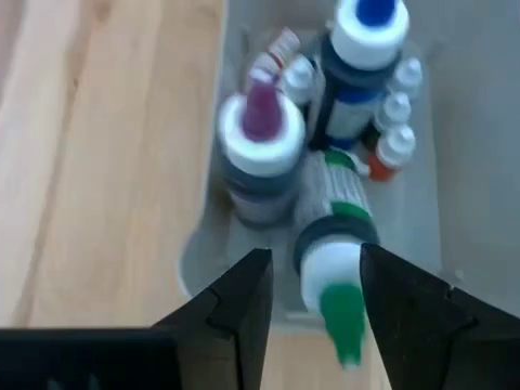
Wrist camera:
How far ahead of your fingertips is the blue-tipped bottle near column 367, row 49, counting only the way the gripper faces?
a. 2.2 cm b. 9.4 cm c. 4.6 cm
c
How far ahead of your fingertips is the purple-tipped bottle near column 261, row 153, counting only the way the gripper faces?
1.7 cm
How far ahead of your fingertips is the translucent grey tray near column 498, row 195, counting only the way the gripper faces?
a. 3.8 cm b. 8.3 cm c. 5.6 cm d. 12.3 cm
c
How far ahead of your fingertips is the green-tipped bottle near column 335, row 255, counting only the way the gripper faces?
0.8 cm
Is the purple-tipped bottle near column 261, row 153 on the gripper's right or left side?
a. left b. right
a
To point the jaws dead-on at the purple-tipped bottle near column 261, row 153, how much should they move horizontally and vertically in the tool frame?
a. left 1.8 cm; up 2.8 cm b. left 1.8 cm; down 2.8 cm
a
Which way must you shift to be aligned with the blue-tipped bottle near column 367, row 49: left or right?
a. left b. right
b
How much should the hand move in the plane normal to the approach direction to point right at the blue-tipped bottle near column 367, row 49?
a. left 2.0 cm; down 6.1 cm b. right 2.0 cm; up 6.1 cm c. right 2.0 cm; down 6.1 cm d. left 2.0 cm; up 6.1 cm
b
